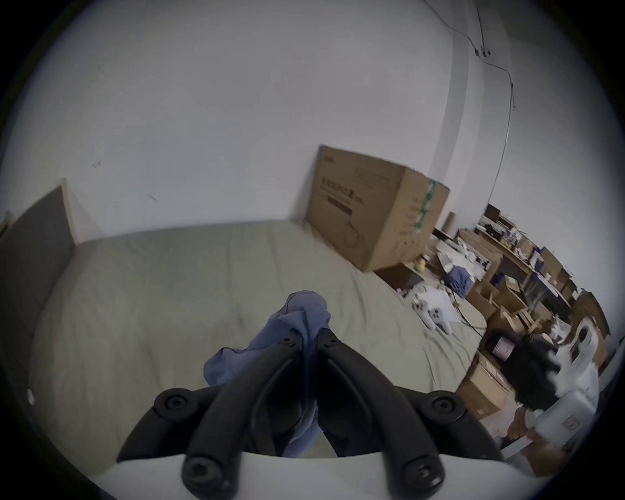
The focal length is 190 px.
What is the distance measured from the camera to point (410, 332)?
0.55 meters

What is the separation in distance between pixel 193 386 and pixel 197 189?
2.828 feet

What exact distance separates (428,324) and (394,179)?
0.57m

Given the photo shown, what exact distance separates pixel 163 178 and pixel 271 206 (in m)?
0.64

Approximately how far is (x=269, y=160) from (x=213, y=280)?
0.69 meters

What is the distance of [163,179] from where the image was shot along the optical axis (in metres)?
0.67

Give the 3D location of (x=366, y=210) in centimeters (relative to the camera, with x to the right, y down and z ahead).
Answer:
(23.2, -17.5, 77.6)

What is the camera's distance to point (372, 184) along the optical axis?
726 millimetres

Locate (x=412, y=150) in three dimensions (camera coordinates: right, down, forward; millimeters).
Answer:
(916, -921, 1378)

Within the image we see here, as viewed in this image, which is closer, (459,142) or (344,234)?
(344,234)

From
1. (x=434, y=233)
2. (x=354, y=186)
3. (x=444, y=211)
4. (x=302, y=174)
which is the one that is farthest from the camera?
(x=444, y=211)

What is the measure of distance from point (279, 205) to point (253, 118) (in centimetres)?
53.5

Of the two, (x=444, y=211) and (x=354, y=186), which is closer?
(x=354, y=186)

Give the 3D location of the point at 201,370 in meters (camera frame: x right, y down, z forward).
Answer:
(-0.254, 0.272, 0.315)

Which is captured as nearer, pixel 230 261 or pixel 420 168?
pixel 230 261

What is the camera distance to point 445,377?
0.40m

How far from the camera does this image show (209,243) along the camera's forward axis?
74.0 cm

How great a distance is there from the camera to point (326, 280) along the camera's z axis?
712 millimetres

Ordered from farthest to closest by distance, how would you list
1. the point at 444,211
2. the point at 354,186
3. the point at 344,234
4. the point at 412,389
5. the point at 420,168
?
the point at 444,211 → the point at 420,168 → the point at 344,234 → the point at 354,186 → the point at 412,389

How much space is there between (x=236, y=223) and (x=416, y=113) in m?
1.69

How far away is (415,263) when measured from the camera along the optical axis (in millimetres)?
1014

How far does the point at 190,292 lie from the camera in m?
0.49

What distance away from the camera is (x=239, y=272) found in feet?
2.08
